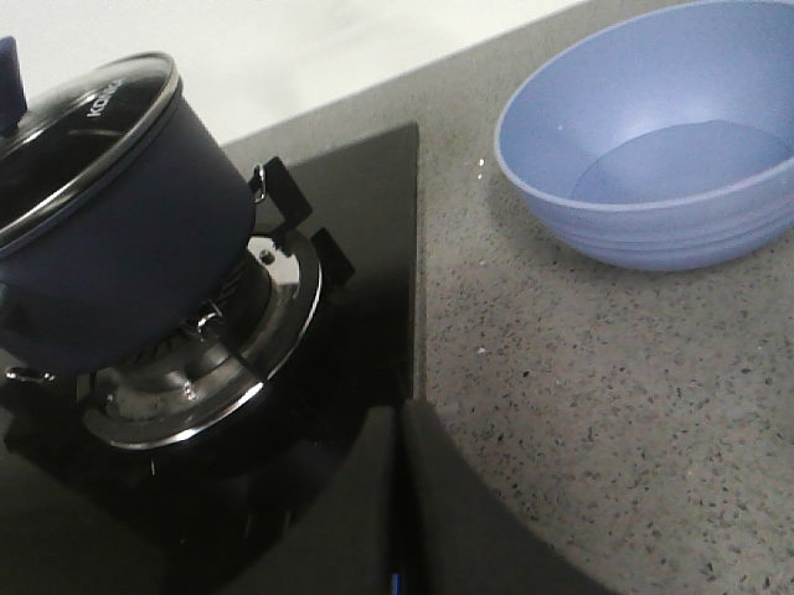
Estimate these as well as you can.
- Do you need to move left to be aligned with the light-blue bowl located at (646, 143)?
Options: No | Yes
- No
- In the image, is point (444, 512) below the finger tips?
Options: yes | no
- yes
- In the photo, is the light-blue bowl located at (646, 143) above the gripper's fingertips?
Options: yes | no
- yes
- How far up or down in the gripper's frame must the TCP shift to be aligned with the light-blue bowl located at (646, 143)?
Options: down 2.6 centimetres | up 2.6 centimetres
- up 2.6 centimetres
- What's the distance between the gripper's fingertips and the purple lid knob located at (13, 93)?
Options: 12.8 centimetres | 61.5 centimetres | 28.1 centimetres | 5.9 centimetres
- 28.1 centimetres
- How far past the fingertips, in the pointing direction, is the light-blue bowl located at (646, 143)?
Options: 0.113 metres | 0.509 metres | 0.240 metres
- 0.240 metres
